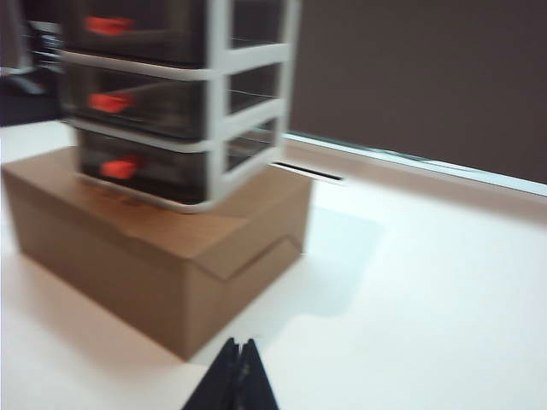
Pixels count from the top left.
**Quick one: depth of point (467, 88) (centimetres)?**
56.0 cm

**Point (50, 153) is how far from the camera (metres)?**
0.380 m

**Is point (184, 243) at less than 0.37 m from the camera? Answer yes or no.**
yes

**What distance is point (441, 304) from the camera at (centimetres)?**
35.9 cm

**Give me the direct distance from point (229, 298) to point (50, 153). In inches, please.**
9.1 in

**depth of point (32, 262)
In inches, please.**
14.7 in

